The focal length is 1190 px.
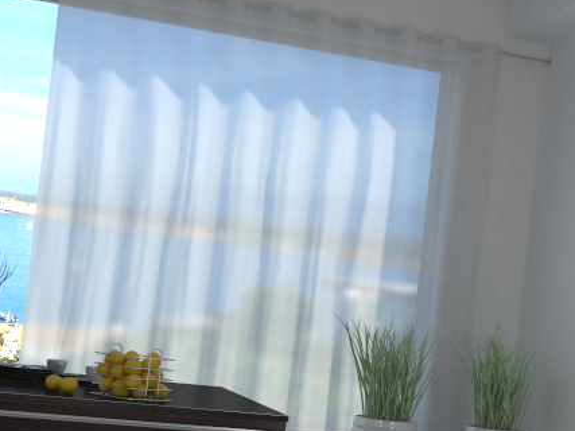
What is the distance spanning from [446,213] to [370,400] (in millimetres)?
1456

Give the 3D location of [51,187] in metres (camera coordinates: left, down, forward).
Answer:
(1.38, -0.16, 7.20)

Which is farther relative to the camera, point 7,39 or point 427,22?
point 427,22

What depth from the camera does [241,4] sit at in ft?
24.5

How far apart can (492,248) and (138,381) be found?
172 inches

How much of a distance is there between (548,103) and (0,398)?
508 centimetres

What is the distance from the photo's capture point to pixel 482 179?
777 centimetres

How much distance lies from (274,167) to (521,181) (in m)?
1.71

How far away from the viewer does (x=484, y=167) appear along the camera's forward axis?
7779 millimetres

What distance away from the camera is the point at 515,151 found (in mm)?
7938

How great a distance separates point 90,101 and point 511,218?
281 cm

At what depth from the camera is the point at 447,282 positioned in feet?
25.3

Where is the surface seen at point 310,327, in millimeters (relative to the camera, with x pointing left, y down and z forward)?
(-145, 708, 7500)

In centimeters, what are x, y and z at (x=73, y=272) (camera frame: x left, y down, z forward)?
(126, 34, 716)

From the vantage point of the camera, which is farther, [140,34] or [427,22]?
[427,22]

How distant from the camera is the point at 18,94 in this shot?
7.37 metres

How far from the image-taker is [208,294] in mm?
7297

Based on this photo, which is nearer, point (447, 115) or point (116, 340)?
point (116, 340)

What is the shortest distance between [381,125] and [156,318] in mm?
1880

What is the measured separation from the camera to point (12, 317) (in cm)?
727

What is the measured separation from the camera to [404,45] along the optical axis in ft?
25.2
